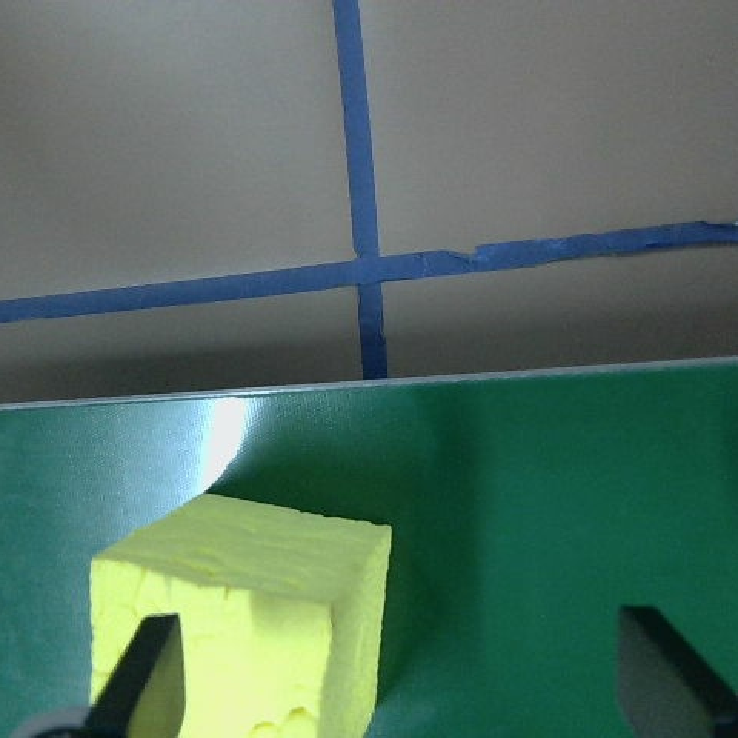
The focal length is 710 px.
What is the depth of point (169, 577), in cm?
17.2
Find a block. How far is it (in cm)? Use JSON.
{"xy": [274, 588], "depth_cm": 16.9}
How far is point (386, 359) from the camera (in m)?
0.281
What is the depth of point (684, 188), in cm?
24.9
